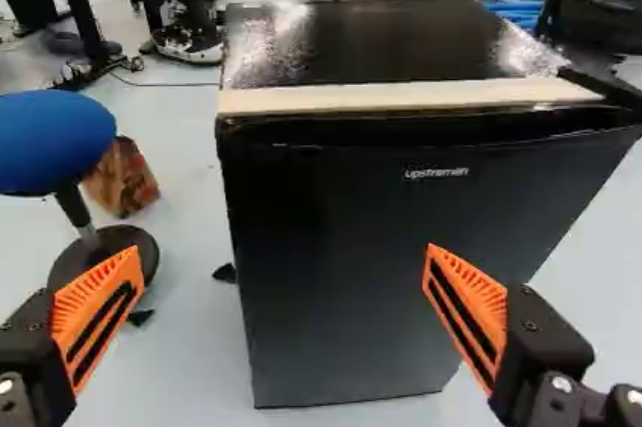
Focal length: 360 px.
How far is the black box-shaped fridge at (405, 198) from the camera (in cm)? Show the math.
Real span ≈ 45.0 cm
Edges: (227, 209), (600, 188)
Span in the image = √((600 - 227)² + (209 - 188)²) = 374 px
Distance = focal length × real span / span in the image = 360 × 45.0 / 374 = 43.3 cm
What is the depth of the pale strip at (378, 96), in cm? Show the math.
Real span ≈ 41.2 cm
Edges: (218, 103), (587, 89)
Span in the image = √((587 - 218)² + (103 - 89)²) = 369 px
Distance = focal length × real span / span in the image = 360 × 41.2 / 369 = 40.2 cm
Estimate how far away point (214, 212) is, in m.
1.329
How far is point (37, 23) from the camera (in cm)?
290.3
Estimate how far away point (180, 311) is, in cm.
104.0
